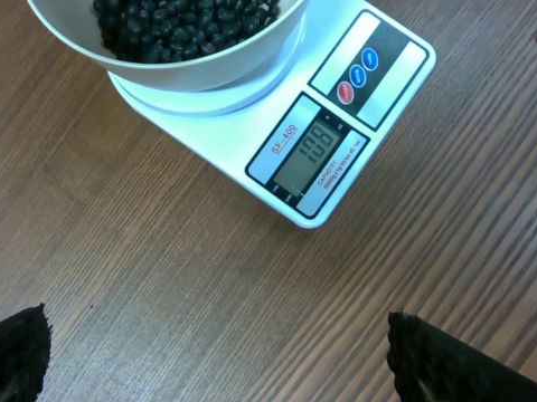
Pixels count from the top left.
Input: Between the bowl @ (199,74) and the scale @ (289,127), which sits closer to the tool tip?
(A) the bowl
(B) the scale
Output: A
